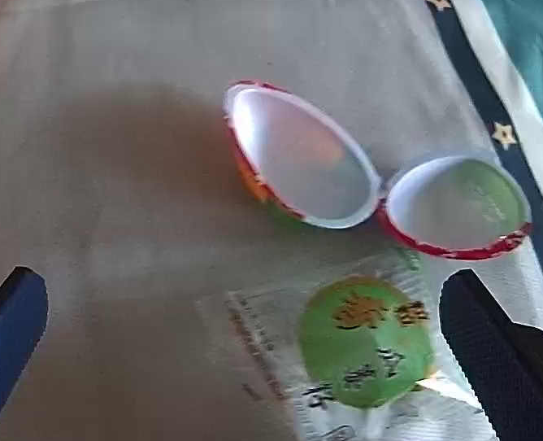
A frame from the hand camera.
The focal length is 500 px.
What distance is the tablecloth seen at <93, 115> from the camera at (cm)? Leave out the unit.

20.0

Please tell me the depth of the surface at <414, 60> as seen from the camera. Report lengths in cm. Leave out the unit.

24.8

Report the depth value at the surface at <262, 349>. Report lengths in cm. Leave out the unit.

16.4

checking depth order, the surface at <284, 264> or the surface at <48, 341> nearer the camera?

surface at <48, 341>

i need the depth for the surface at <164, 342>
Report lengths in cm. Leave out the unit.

17.7

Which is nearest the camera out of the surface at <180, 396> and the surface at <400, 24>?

surface at <180, 396>

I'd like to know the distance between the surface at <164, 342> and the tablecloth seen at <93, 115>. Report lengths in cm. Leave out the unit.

9.9

